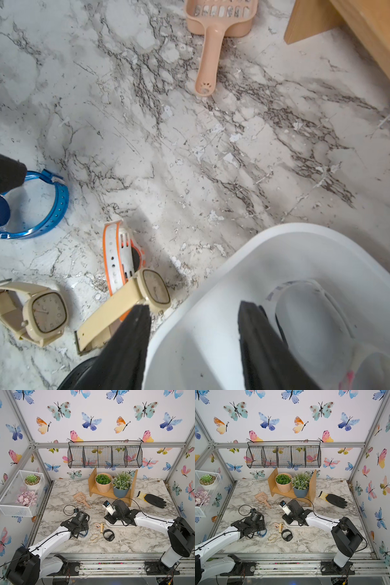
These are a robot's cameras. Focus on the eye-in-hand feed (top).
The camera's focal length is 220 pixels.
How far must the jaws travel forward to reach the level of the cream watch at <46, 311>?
2.2 inches

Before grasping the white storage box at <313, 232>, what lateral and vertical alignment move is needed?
right: 3.1 inches and up: 0.2 inches

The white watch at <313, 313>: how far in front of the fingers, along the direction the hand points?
2.1 inches

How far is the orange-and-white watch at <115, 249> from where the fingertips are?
3.7 inches

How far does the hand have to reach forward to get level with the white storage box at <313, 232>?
2.0 inches

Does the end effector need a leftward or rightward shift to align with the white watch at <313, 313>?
right

